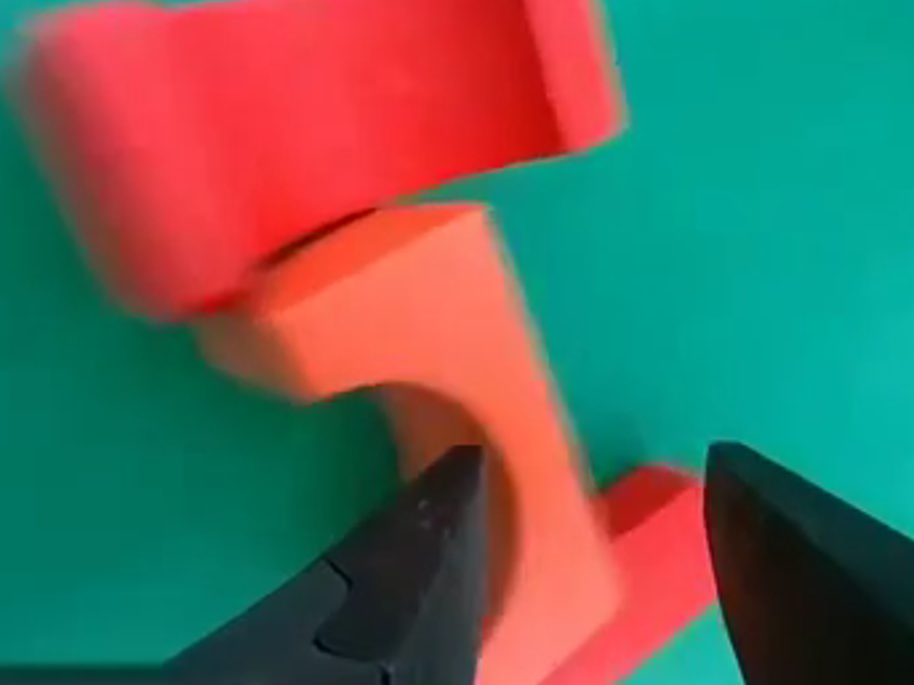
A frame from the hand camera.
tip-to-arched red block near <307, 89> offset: left by 3cm, up by 5cm, forward by 0cm
